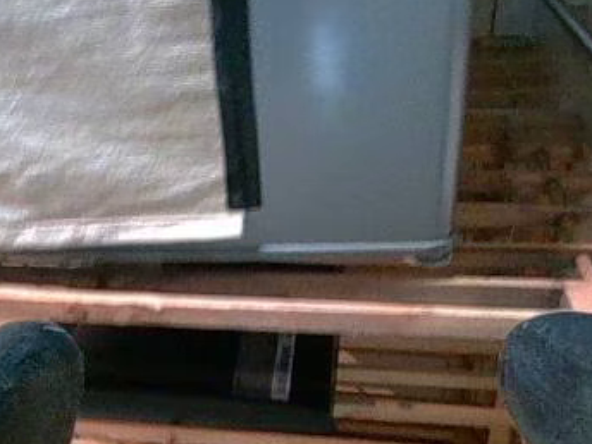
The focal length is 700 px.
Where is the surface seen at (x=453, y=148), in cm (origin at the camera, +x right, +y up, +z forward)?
(7.0, 3.2, 32.4)

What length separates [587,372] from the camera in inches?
3.29

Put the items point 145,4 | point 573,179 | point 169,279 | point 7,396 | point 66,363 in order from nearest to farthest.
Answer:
point 7,396 → point 66,363 → point 145,4 → point 169,279 → point 573,179

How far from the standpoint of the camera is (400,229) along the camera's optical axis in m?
0.337

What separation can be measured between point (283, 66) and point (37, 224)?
0.471ft

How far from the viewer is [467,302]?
35.8 cm

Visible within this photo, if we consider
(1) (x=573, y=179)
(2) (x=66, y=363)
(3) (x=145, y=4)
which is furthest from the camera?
(1) (x=573, y=179)

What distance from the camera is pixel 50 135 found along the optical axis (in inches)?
12.35

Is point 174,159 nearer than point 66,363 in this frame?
No

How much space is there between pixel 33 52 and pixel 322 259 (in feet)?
0.529

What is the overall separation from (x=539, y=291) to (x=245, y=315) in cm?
15.0

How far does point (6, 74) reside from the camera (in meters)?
0.301

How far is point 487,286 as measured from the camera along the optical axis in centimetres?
35.4

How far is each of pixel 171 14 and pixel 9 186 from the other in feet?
0.384

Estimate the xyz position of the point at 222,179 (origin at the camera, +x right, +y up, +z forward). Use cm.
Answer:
(-3.5, 1.9, 32.2)

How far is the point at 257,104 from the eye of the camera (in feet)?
1.002

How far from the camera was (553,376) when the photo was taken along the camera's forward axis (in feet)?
0.300

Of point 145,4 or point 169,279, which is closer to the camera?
point 145,4

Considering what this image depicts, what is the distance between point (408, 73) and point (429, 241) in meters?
0.084

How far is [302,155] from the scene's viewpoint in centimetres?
31.6

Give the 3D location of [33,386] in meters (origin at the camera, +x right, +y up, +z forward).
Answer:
(-0.032, -0.020, 0.080)

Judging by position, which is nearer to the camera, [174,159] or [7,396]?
[7,396]

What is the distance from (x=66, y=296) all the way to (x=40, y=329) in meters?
0.289
